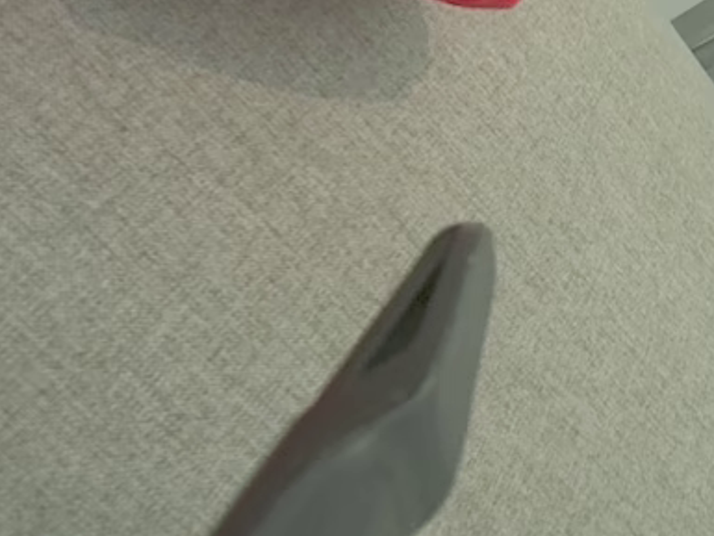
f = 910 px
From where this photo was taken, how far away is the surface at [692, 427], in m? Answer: ~0.277 metres.
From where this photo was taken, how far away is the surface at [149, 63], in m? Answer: ~0.206 metres.
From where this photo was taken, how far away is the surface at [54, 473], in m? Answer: ~0.170 metres.
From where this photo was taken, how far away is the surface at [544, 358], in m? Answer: ~0.245 metres.
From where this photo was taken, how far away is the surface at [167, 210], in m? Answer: ~0.196 metres.
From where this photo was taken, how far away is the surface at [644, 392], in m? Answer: ~0.266 metres.
